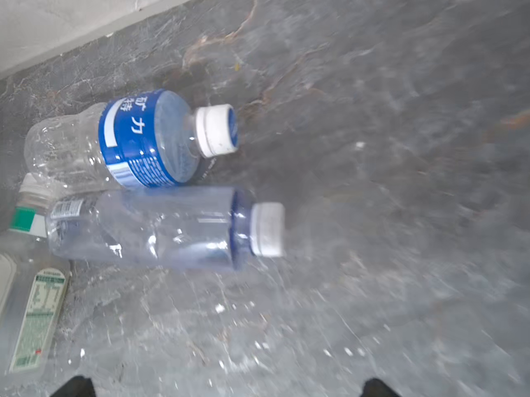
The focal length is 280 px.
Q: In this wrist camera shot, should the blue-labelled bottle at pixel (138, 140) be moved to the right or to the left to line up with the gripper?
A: Right
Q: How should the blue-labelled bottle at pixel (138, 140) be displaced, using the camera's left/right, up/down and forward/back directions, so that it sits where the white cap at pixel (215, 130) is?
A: 0.050 metres right, 0.007 metres up, 0.001 metres forward
